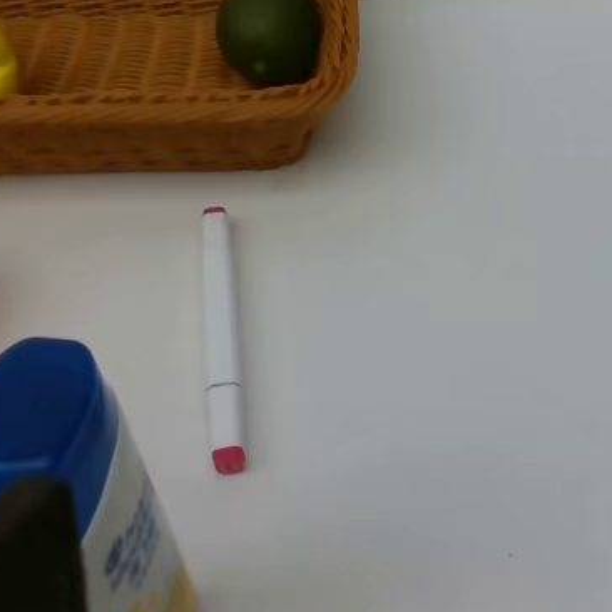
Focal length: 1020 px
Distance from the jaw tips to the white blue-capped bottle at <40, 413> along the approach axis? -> roughly 12.1 centimeters
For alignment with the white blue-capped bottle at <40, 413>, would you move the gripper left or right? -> left
